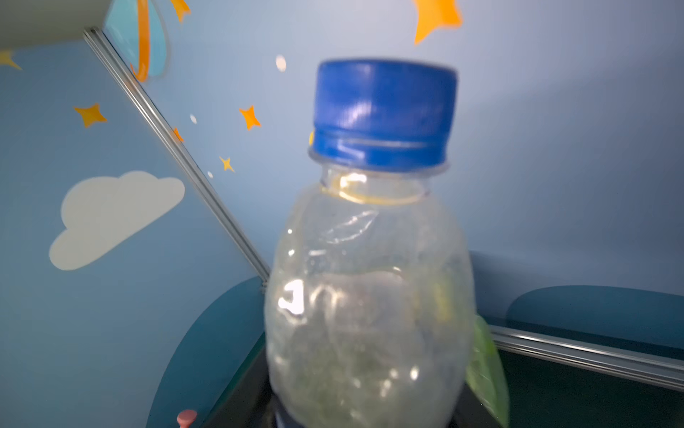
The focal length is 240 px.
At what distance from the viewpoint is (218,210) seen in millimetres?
784

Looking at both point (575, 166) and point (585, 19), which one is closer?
point (585, 19)

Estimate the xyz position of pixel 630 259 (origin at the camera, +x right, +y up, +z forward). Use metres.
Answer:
(0.403, -0.059, 0.338)

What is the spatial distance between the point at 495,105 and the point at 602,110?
104 mm

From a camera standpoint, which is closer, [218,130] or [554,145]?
[554,145]

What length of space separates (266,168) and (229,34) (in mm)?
256

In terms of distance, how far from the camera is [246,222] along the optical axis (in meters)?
0.776

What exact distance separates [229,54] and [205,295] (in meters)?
0.662

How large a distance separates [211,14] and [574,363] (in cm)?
85.1

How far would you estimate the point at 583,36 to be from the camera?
231 mm

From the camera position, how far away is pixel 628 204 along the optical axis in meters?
0.299

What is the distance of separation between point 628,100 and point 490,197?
17.2 centimetres

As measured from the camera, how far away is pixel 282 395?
0.212ft

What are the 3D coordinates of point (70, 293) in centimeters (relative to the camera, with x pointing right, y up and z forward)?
(-60.6, -16.4, 55.7)

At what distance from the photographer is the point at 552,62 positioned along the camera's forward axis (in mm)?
252

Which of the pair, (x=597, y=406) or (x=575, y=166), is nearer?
(x=575, y=166)

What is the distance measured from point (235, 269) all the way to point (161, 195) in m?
0.322

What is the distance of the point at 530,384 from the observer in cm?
49.1

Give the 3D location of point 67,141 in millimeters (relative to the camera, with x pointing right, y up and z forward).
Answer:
(-620, 153, 542)

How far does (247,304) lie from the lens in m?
0.888

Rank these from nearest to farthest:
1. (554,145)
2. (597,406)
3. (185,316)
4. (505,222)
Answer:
(554,145) < (505,222) < (597,406) < (185,316)

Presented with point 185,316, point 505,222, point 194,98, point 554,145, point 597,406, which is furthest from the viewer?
point 185,316

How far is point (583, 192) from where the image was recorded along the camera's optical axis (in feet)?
1.030
